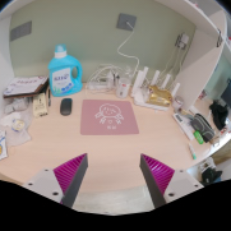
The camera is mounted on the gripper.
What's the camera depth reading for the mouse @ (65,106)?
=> roughly 48.3 cm
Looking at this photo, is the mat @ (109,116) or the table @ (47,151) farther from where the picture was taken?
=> the mat
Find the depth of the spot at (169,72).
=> roughly 67.3 cm
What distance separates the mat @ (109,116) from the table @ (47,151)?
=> roughly 31.6 cm
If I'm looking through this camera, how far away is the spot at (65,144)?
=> roughly 39.5 cm
